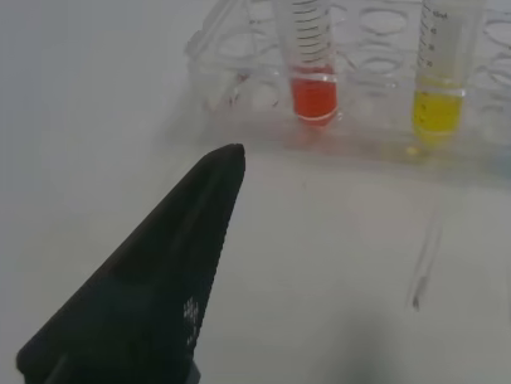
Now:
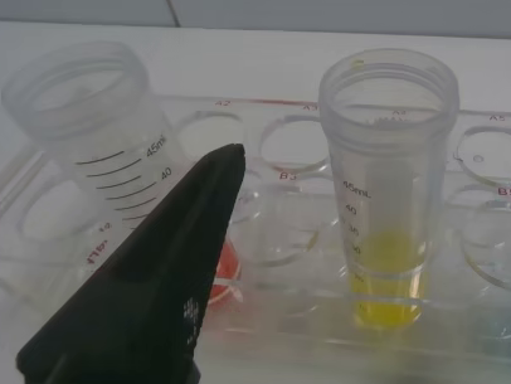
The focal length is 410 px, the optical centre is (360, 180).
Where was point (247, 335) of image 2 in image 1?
[333, 155]
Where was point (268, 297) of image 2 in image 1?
[346, 135]
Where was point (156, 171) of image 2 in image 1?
[322, 9]
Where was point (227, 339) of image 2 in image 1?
[320, 157]
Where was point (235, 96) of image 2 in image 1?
hidden
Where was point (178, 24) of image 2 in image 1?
out of view
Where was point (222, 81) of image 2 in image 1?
hidden
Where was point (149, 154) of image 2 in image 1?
out of view
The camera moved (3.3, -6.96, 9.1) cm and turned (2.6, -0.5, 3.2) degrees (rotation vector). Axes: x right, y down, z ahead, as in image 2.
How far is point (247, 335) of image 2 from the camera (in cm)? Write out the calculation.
Match in image 1: (333, 155)
Lens distortion: small
With the camera's turn undone = (333, 155) rotated by (-2.6, 0.5, -3.2) degrees = (336, 175)
Disparity in y = 175 - 335 = -160 px
Pixels from centre = 175 - 180 = -5 px
Depth = (focal length * move down - pixels from centre * move ahead) / disparity = (410 * (-6.96) - (-5) * 9.1) / (-160) = (-2853.6 - (-45.5)) / (-160) = -2808.1 / (-160) = 17.6 cm
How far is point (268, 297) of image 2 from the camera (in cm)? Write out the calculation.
Match in image 1: (346, 135)
Lens distortion: small
With the camera's turn undone = (346, 135) rotated by (-2.6, 0.5, -3.2) degrees = (348, 154)
Disparity in y = 154 - 297 = -143 px
Pixels from centre = 154 - 180 = -26 px
Depth = (focal length * move down - pixels from centre * move ahead) / disparity = (410 * (-6.96) - (-26) * 9.1) / (-143) = (-2853.6 - (-236.6)) / (-143) = -2617 / (-143) = 18.3 cm
